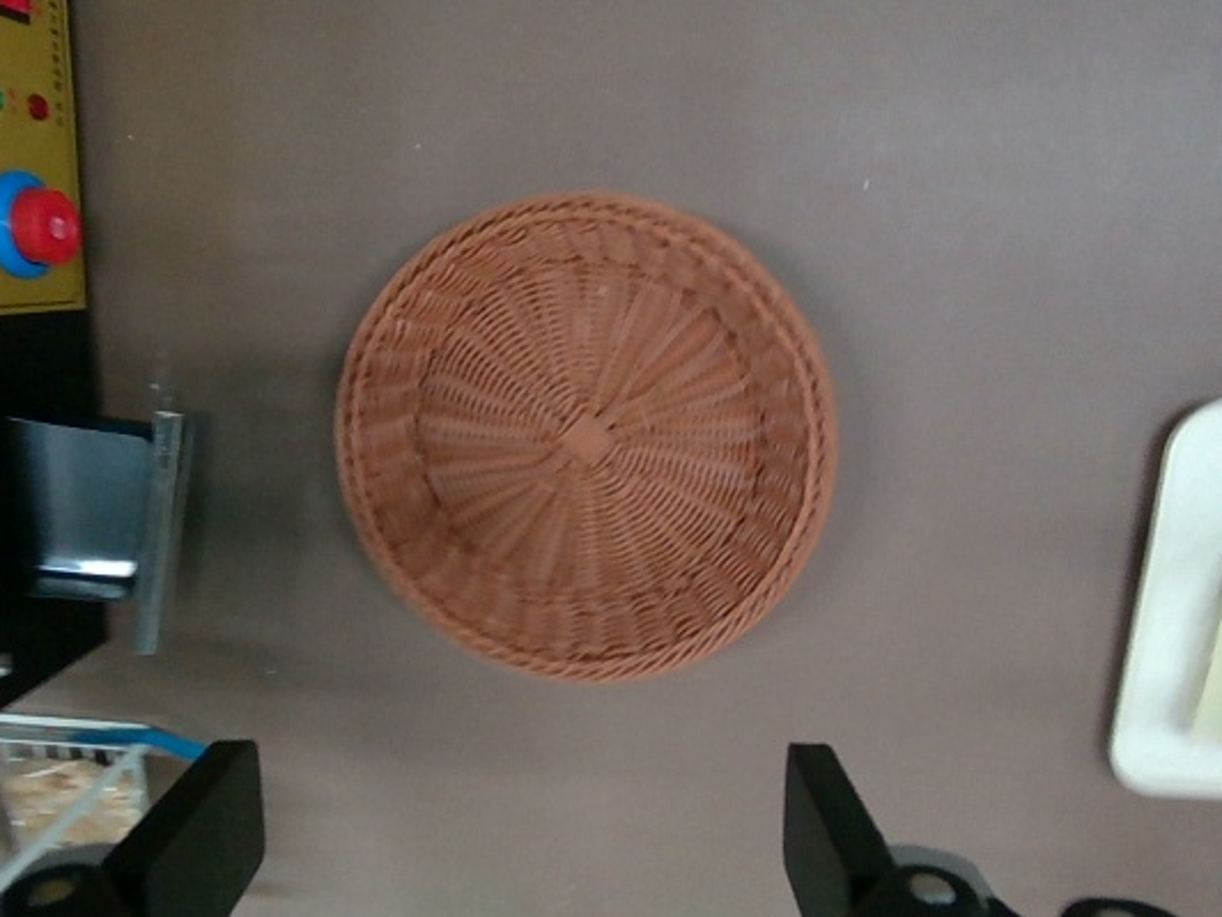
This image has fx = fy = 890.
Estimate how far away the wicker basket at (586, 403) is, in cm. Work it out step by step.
True size ≈ 29.1 cm
Opposite edges: (412, 260), (764, 613)
Apparent size = √((764 − 412)² + (613 − 260)²) = 499 px
Distance from the camera = focal length × true size ÷ apparent size = 890 × 29.1 ÷ 499 = 51.9 cm
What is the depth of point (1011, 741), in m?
0.602
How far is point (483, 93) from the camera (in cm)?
52.5
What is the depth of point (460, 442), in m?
0.570
